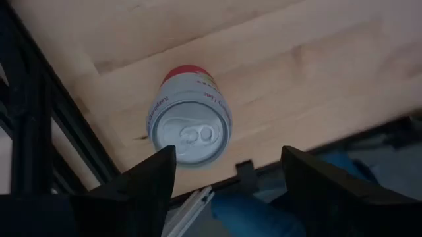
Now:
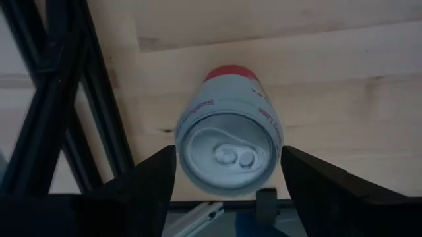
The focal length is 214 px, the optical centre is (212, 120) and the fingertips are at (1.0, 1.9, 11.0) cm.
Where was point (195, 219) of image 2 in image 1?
[190, 207]
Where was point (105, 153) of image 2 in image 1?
[91, 172]
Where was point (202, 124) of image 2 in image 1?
[165, 116]
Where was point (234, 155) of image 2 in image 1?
[196, 133]
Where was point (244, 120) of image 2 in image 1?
[196, 105]
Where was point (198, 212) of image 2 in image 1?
[191, 201]
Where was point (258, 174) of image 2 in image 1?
[219, 143]
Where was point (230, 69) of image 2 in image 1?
[180, 69]
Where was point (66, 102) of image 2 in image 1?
[45, 136]
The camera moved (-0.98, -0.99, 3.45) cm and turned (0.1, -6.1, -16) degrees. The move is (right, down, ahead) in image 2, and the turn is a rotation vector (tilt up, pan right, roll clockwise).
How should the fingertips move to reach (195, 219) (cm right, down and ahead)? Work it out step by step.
Same point in image 1: (190, 207)
Lens distortion: small
Corrected for the turn = (190, 207) rotated by (-0.1, 6.1, 16) degrees = (190, 200)
Shift in y = 200 - 219 = -19 px
Pixels from centre = 200 - 120 = 80 px
Depth = (focal length * move down - pixels from centre * move ahead) / shift = (214 * (-0.99) - 80 * 3.45) / (-19) = (-211.86 - 276) / (-19) = -487.86 / (-19) = 25.7 cm
Right of the camera = (x - centre x) * depth / focal length = (195 - 212) * 25.7 / 214 = -2.0 cm
Down from the camera = (y - centre y) * depth / focal length = (219 - 120) * 25.7 / 214 = 11.9 cm
Offset = (right, down, depth) - fingertips = (-2.0, 11.9, 25.7) - (1.0, 1.9, 11.0) = (-3.0, 10.0, 14.7) cm
Would the fingertips close on that exact spot? no
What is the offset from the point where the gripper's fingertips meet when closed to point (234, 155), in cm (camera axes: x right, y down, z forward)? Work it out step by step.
Same point in image 1: (196, 133)
Lens distortion: small
Corrected for the turn = (196, 133) rotated by (-0.1, 6.1, 16) degrees = (216, 132)
Shift in y = 132 - 155 = -23 px
Pixels from centre = 132 - 120 = 12 px
Depth = (focal length * move down - pixels from centre * move ahead) / shift = (214 * (-0.99) - 12 * 3.45) / (-23) = (-211.86 - 41.4) / (-23) = -253.26 / (-23) = 11.0 cm
Right of the camera = (x - centre x) * depth / focal length = (234 - 212) * 11.0 / 214 = 1.1 cm
Down from the camera = (y - centre y) * depth / focal length = (155 - 120) * 11.0 / 214 = 1.8 cm
Offset = (right, down, depth) - fingertips = (1.1, 1.8, 11.0) - (1.0, 1.9, 11.0) = (0.1, -0.1, 0.0) cm
Would the fingertips close on that exact spot? yes
